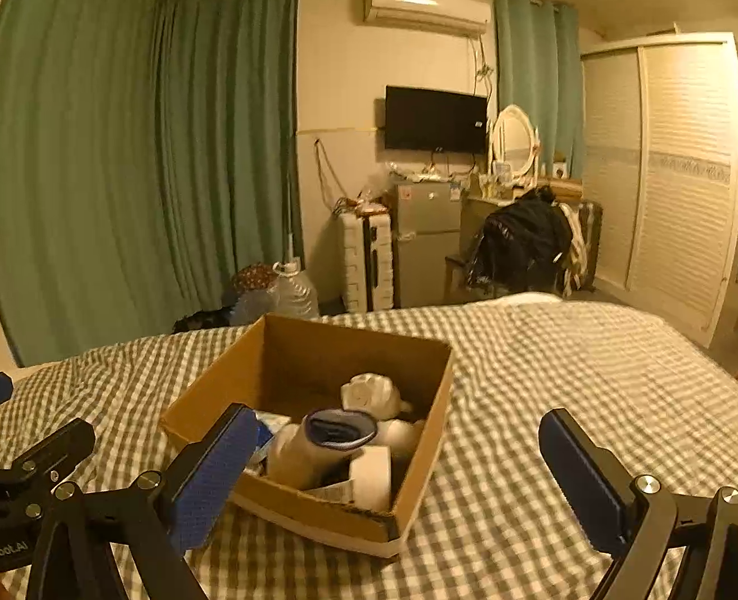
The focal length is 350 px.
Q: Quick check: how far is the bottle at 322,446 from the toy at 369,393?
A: My estimate is 95 mm.
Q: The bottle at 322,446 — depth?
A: The camera is 244 mm from the bottle at 322,446.
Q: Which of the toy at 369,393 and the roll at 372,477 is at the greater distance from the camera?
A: The toy is farther.
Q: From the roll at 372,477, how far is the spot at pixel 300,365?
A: That's roughly 201 mm.
